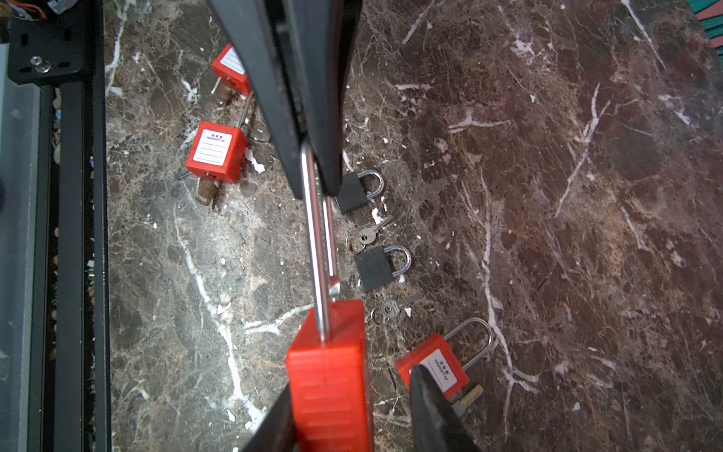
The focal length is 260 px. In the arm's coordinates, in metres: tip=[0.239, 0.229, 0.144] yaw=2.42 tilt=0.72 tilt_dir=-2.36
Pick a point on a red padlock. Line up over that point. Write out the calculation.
Red padlock: pixel (433, 353)
Where the gripper would land: (355, 378)
Gap right in the image ≈ 0.070 m
Gap up in the image ≈ -0.012 m (as if seen from straight overhead; perspective puts the point's pixel above the landing spot)
Image right, in the arm's axes = (cos(yaw), sin(yaw)) = (cos(2.42), sin(2.42)) = (-0.751, 0.661)
Image up, in the arm's axes = (-sin(yaw), cos(yaw)) = (-0.661, -0.751)
Move = gap right · image right + gap up · image up = 0.070 · (-0.751, 0.661) + (-0.012) · (-0.661, -0.751) = (-0.045, 0.055) m
Goal = tip + move = (0.239, 0.229) + (-0.045, 0.055) = (0.194, 0.284) m
Length of the move = √((-0.045)² + 0.055²) = 0.071 m
Lined up before moving (within 0.02 m)? 0.071 ≥ 0.02, so no
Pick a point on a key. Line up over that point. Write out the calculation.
Key: pixel (367, 236)
Where the gripper would land: (355, 378)
Gap right in the image ≈ 0.019 m
Gap up in the image ≈ 0.082 m
Image right, in the arm's axes = (cos(yaw), sin(yaw)) = (cos(2.42), sin(2.42)) = (-0.751, 0.661)
Image up, in the arm's axes = (-sin(yaw), cos(yaw)) = (-0.661, -0.751)
Move = gap right · image right + gap up · image up = 0.019 · (-0.751, 0.661) + 0.082 · (-0.661, -0.751) = (-0.068, -0.049) m
Goal = tip + move = (0.239, 0.229) + (-0.068, -0.049) = (0.171, 0.180) m
Length of the move = √((-0.068)² + (-0.049)²) = 0.084 m
Lined up before moving (within 0.02 m)? 0.084 ≥ 0.02, so no
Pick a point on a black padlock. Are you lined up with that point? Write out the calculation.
Black padlock: pixel (377, 275)
Where the gripper would land: (355, 378)
Gap right in the image ≈ 0.027 m
Gap up in the image ≈ 0.048 m
Image right, in the arm's axes = (cos(yaw), sin(yaw)) = (cos(2.42), sin(2.42)) = (-0.751, 0.661)
Image up, in the arm's axes = (-sin(yaw), cos(yaw)) = (-0.661, -0.751)
Move = gap right · image right + gap up · image up = 0.027 · (-0.751, 0.661) + 0.048 · (-0.661, -0.751) = (-0.052, -0.018) m
Goal = tip + move = (0.239, 0.229) + (-0.052, -0.018) = (0.187, 0.211) m
Length of the move = √((-0.052)² + (-0.018)²) = 0.055 m
Lined up (within 0.02 m)? 0.055 ≥ 0.02, so no
